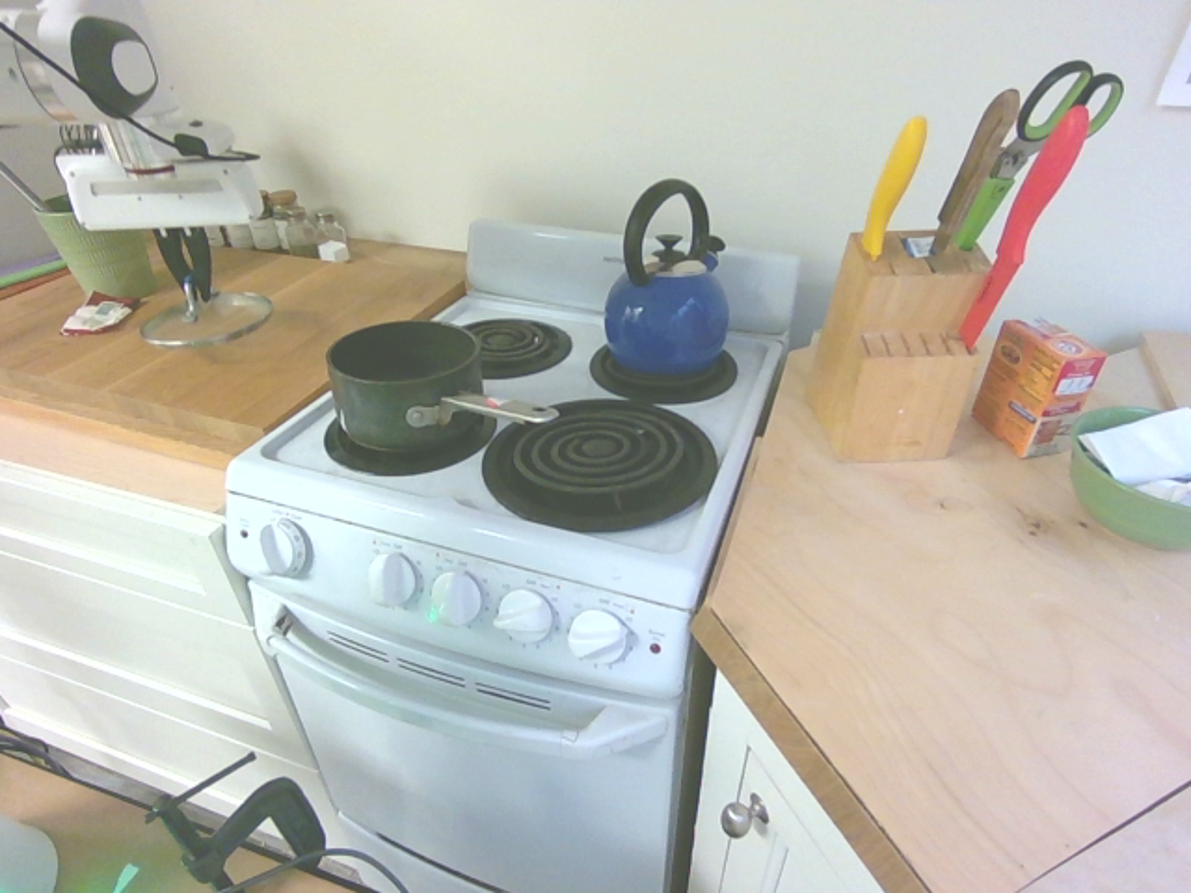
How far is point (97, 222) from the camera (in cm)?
82.3
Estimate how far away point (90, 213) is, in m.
0.817
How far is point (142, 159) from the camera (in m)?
0.767
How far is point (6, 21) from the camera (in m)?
0.630
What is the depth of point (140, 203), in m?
0.815
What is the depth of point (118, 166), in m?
0.791
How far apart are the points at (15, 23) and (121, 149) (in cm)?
14.2
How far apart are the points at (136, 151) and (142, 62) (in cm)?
10.0
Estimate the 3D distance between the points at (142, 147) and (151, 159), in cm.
1.3
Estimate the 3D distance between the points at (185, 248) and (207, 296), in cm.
6.3
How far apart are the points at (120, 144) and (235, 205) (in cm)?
11.8
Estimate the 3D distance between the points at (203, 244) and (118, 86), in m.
0.225
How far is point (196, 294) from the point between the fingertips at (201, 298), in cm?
1.1
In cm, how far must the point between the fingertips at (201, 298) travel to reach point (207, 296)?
1.5
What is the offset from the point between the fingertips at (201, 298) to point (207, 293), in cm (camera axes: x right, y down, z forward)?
1.2, -0.5, -1.0
